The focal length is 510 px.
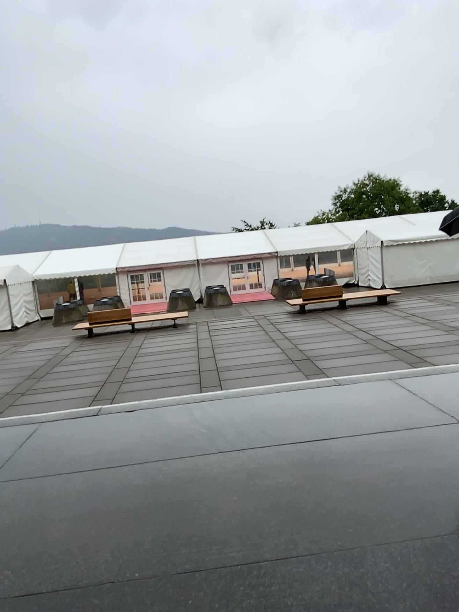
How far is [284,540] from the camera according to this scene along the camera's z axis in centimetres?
250

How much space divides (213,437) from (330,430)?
0.91 metres

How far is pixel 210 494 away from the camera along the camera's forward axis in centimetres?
306

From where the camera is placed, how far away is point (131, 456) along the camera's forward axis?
3766 millimetres

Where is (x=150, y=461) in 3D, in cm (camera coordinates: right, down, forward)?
(-57, 113, 365)

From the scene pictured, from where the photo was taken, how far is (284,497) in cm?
294

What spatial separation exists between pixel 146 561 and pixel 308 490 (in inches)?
40.8

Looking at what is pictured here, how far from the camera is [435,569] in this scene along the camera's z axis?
2.18 meters

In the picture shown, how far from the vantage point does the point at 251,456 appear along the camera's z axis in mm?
3557

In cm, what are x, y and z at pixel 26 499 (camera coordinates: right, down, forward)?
(-129, 124, 322)

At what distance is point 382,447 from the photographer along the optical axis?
350cm

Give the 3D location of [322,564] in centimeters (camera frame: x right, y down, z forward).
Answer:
(41, 117, 228)

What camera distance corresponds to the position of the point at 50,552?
2600 mm

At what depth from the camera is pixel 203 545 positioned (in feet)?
8.33
